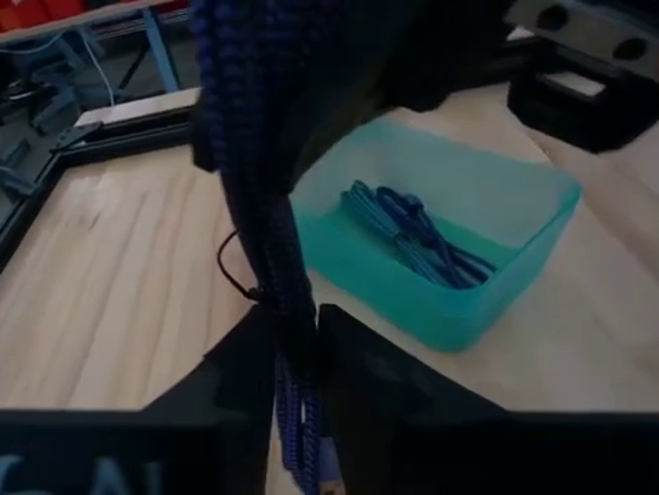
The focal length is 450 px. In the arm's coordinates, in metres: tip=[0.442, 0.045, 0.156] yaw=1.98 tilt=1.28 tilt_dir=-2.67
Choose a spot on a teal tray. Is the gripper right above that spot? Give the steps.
Teal tray: at (500, 200)
Spot straight below the gripper: (305, 328)
Offset right in the image ~ 0.138 m
Offset up in the image ~ 0.196 m
Image right, in the arm's axes = (cos(yaw), sin(yaw)) = (cos(1.98), sin(1.98)) = (-0.398, 0.917)
Image up, in the arm's axes = (-sin(yaw), cos(yaw)) = (-0.917, -0.398)
Move = offset right * image right + offset up * image up = 0.138 * (-0.398, 0.917) + 0.196 * (-0.917, -0.398) = (-0.235, 0.049) m
Goal = tip + move = (0.442, 0.045) + (-0.235, 0.049) = (0.207, 0.094) m
Distance to move = sqrt((-0.235)**2 + 0.049**2) = 0.240 m
Lined up (within 0.02 m)? 0.240 >= 0.02, so no
